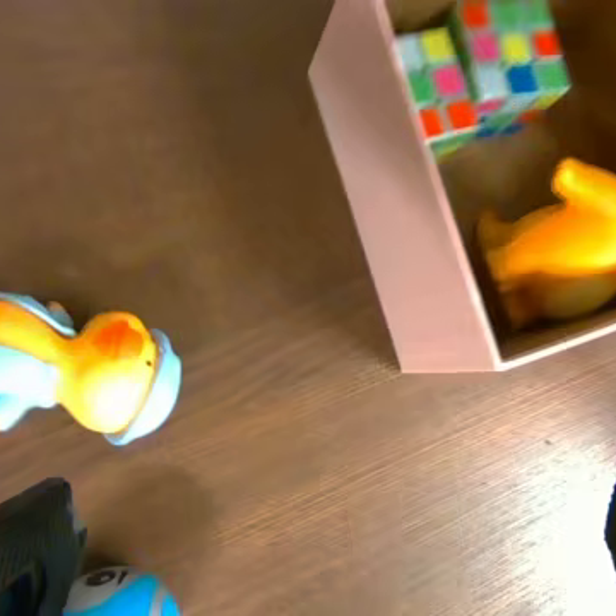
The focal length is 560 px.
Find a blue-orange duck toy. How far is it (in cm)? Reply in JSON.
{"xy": [11, 365], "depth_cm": 22.3}
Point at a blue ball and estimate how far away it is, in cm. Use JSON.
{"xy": [129, 587], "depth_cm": 23.3}
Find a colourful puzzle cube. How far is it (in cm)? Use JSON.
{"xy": [509, 45], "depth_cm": 29.6}
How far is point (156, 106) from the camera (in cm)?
30.0
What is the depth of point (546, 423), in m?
0.344
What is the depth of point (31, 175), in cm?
28.0
